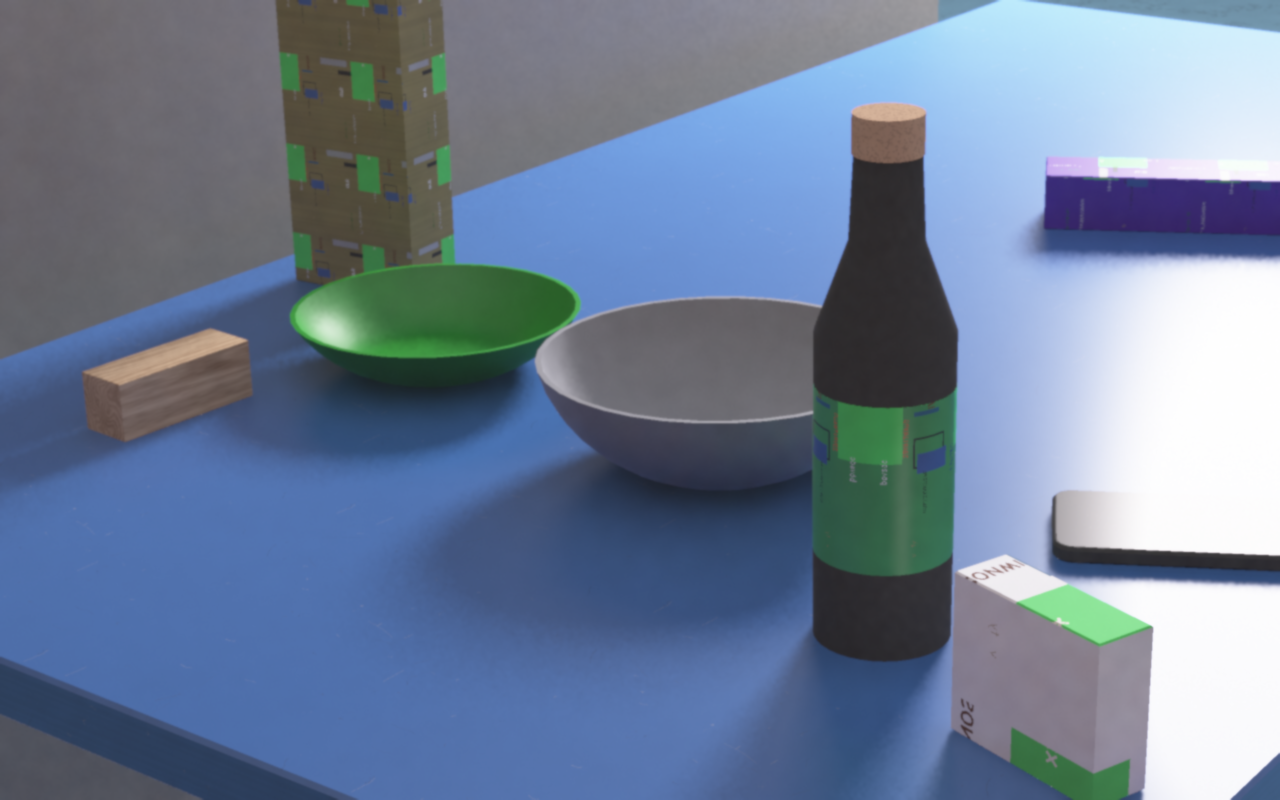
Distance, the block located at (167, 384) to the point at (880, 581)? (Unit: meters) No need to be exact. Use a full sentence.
The distance of the block located at (167, 384) from the point at (880, 581) is about 0.5 m.

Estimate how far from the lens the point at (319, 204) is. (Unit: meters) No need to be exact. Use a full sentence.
The point at (319, 204) appears at a camera distance of 1.5 m.

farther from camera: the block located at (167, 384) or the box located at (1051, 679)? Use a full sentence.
Out of the block located at (167, 384) and the box located at (1051, 679), the one further from the camera is the block.

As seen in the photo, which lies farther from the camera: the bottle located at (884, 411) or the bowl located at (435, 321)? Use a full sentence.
Of the bottle located at (884, 411) and the bowl located at (435, 321), the more remote from the camera is the bowl.

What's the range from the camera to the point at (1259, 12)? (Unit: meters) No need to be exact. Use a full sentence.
Along the camera's viewing axis, the point at (1259, 12) is 5.6 m out.

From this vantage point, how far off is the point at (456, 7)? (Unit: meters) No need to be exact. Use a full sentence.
The depth of the point at (456, 7) is 1.8 m.

